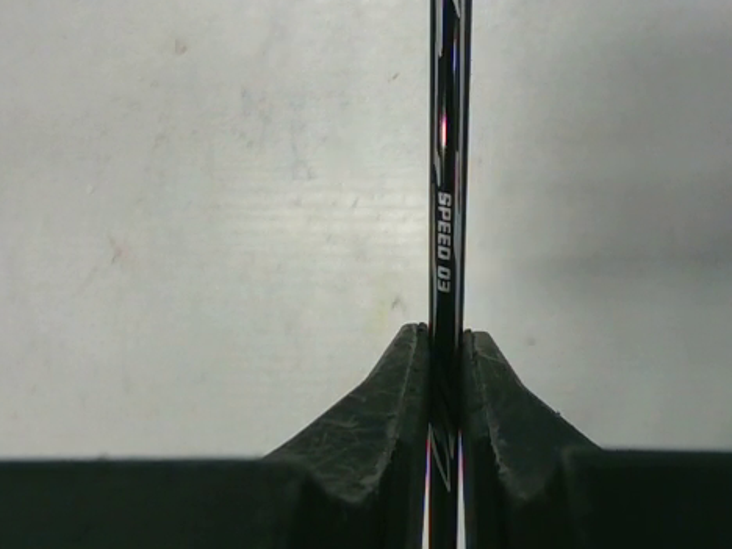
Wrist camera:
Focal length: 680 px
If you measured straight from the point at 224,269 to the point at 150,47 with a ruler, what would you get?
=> Best guess: 2.9 inches.
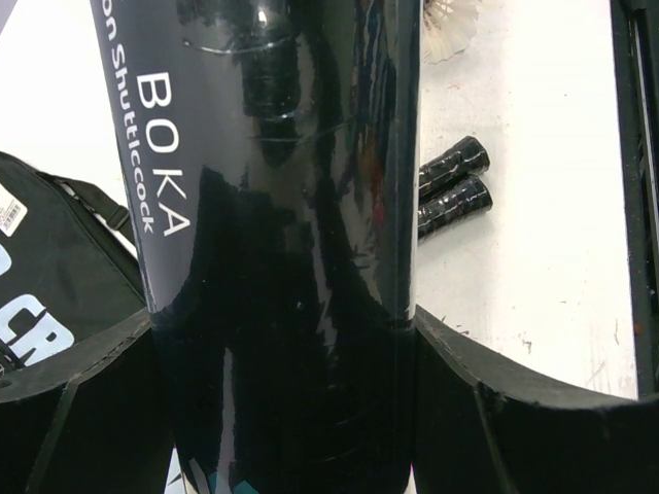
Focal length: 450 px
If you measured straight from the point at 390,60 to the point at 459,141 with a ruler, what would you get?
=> Best guess: 11.2 inches.
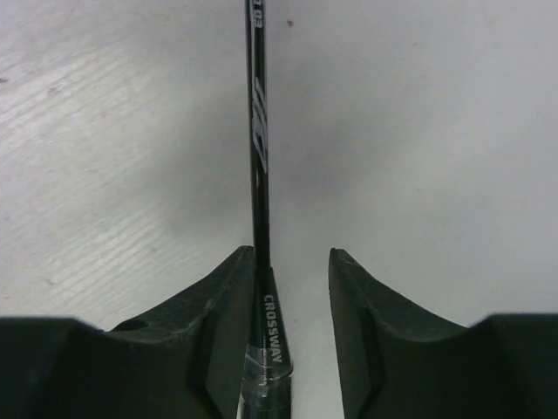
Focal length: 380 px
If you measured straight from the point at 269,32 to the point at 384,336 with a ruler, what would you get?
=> Best guess: 5.3 inches.
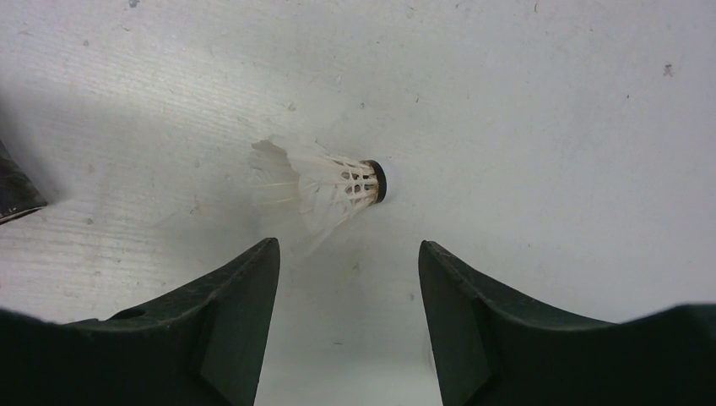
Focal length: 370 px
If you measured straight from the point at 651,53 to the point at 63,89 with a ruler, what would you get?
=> Best guess: 16.1 inches.
